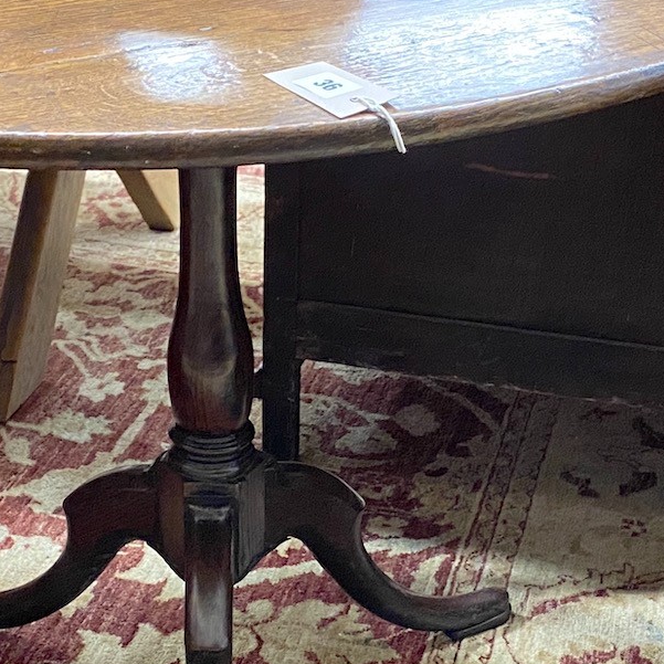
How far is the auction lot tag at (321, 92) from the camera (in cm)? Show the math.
Edge pixels: (264, 74), (395, 97)
Physical span ≈ 6.9 cm
Apparent span = √((395 - 264)² + (97 - 74)²) = 133 px
Focal length ≈ 1580 px
Depth = focal length · physical span / apparent span = 1580 · 6.9 / 133 = 82.0 cm
